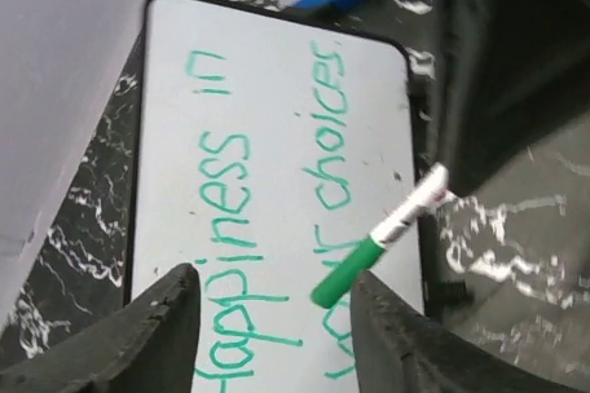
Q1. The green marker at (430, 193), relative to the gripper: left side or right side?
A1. right

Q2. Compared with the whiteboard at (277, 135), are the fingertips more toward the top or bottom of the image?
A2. bottom

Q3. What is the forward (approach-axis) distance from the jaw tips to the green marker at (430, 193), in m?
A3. approximately 0.070 m

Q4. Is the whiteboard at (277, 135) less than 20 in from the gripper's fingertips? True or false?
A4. true

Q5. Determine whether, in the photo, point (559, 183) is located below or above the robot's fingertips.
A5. above

